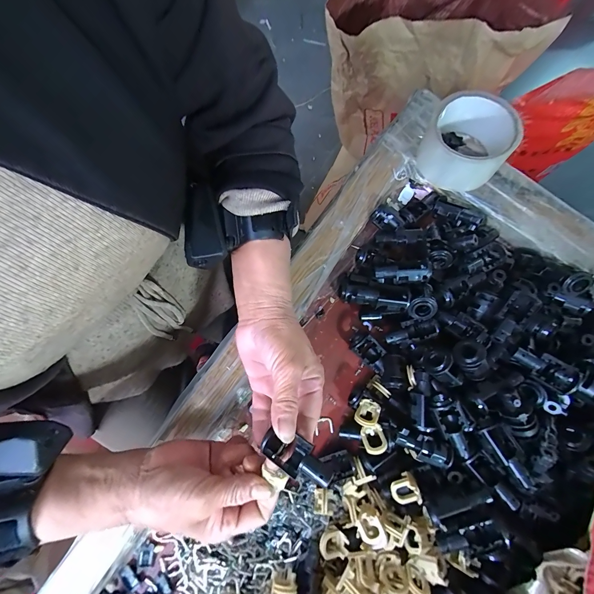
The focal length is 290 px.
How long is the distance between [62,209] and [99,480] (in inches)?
7.63

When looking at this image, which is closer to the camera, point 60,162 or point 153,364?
point 60,162

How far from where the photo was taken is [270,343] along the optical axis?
22.2cm

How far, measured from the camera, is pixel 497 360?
11.44 inches

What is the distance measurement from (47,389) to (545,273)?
53.2cm

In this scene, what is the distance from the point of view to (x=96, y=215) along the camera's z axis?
150mm

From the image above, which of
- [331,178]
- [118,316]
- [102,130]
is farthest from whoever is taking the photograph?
[331,178]

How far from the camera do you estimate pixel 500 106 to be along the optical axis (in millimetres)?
302

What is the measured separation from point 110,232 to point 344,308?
0.235 metres

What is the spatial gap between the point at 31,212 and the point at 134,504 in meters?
0.196

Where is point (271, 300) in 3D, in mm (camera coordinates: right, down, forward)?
(-21, 3, 237)

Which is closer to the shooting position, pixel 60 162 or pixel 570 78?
pixel 60 162

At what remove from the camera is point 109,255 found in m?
0.164

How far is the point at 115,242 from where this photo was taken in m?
0.163

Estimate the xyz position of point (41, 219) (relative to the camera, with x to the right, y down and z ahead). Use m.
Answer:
(-0.121, -0.037, 0.137)

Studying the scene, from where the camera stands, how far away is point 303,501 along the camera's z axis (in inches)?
11.39

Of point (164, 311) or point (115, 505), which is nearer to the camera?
point (115, 505)

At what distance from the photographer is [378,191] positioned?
339mm

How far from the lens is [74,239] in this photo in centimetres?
14.8

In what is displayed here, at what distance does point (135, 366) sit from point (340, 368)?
22.7 centimetres

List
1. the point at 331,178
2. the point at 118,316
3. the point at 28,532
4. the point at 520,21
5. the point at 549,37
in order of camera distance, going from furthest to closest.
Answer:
the point at 331,178, the point at 520,21, the point at 549,37, the point at 118,316, the point at 28,532

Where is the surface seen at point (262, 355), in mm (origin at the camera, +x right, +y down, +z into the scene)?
(-27, 46, 228)

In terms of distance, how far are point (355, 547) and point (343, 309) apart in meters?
0.226
